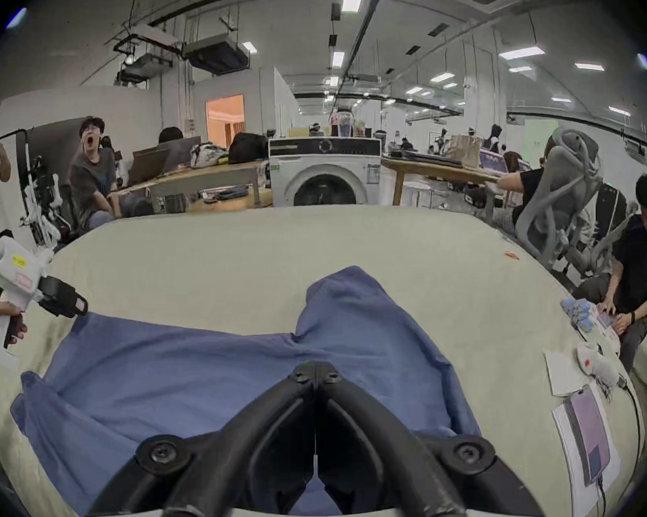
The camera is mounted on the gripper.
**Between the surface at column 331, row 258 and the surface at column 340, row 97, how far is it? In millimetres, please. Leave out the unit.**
7937

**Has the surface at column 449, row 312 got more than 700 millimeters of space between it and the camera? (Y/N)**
N

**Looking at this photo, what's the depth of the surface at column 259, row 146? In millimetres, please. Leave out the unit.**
1022

